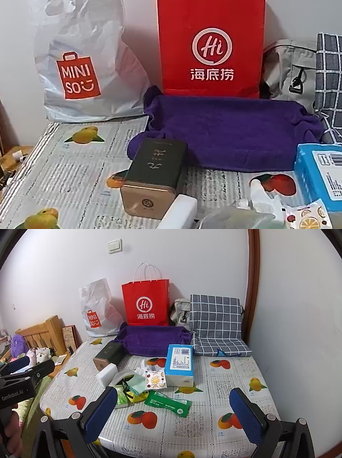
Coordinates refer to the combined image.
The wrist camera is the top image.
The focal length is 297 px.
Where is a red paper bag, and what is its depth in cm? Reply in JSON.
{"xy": [211, 42], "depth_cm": 60.5}
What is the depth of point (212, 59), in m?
0.63
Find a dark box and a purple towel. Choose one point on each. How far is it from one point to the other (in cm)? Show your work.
Dark box: pixel (153, 177), depth ≈ 42.1 cm
Purple towel: pixel (231, 131), depth ≈ 62.0 cm
Difference in the image plane ≈ 15.7 cm
Depth difference = 62.0 - 42.1 = 19.9 cm
Distance = √(difference in the image plane² + depth difference²) = √(15.7² + 19.9²) = 25.3 cm
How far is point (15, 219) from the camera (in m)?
0.42
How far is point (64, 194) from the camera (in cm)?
47.4
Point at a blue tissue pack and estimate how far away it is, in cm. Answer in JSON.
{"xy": [332, 185], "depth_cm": 41.1}
